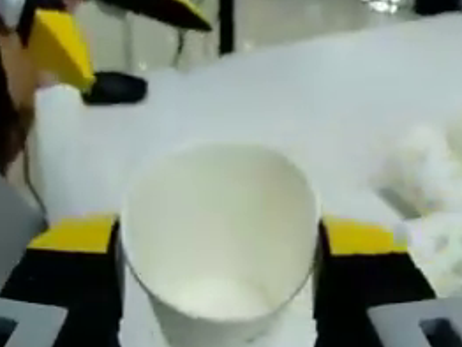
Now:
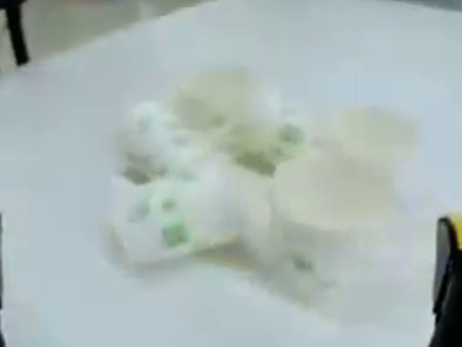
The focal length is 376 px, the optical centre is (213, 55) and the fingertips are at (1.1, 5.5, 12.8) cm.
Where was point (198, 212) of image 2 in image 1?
out of view
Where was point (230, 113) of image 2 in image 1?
out of view
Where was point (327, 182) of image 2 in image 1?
out of view
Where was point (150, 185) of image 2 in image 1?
[445, 218]
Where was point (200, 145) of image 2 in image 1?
out of view
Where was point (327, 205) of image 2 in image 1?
out of view
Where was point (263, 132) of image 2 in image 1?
out of view
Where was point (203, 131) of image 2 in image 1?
out of view
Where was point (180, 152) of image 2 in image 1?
[457, 187]
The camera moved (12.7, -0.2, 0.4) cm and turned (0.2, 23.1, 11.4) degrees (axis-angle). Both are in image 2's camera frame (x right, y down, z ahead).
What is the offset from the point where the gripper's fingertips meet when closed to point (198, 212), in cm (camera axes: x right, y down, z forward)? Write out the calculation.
Same point in image 1: out of view, so can't triangulate
Depth ~ 22.6 cm
Right of the camera ~ -1.0 cm
Down from the camera ~ 10.1 cm
Offset = (right, down, depth) - fingertips = (-1.0, 10.1, 22.6) - (1.1, 5.5, 12.8) = (-2.1, 4.6, 9.8) cm
Between the fingers? no
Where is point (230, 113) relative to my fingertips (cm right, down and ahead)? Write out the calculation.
Same point in image 1: out of view, so can't triangulate
Depth ~ 33.2 cm
Right of the camera = (x - centre x) * depth / focal length = (230 - 213) * 33.2 / 376 = 1.5 cm
Down from the camera = (y - centre y) * depth / focal length = (113 - 55) * 33.2 / 376 = 5.1 cm
Offset = (right, down, depth) - fingertips = (1.5, 5.1, 33.2) - (1.1, 5.5, 12.8) = (0.4, -0.4, 20.4) cm
Between the fingers? no
